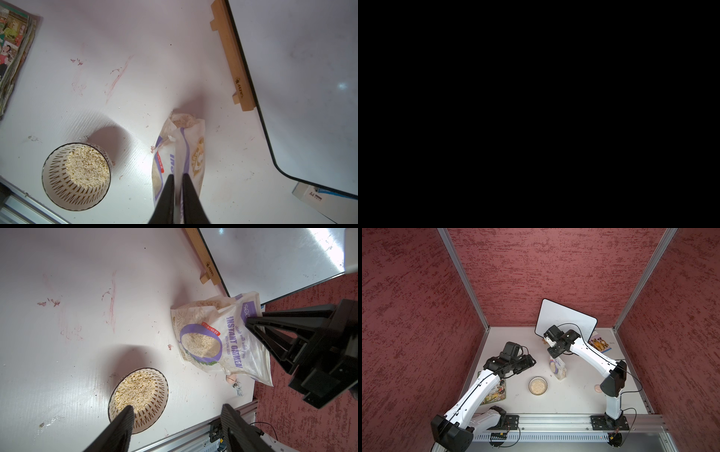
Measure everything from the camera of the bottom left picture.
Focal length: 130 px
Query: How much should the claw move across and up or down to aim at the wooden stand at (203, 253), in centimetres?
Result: 6.3 to the right, 12.5 up
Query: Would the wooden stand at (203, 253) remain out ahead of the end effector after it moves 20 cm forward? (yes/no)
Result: yes
